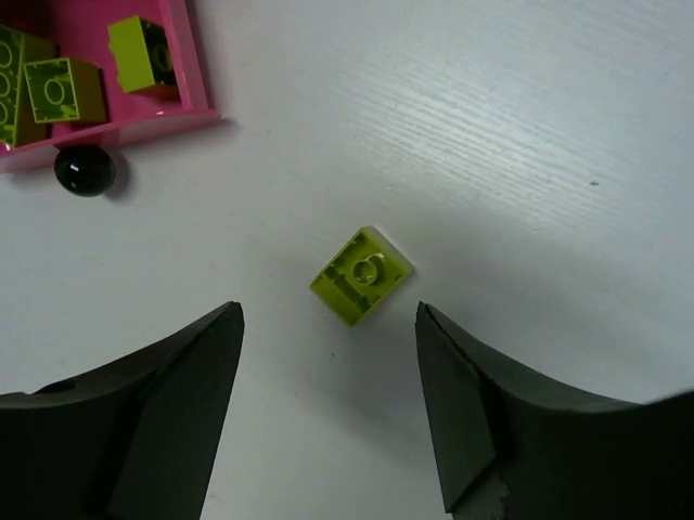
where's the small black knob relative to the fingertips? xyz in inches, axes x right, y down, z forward -5.5, -2.8, 3.4
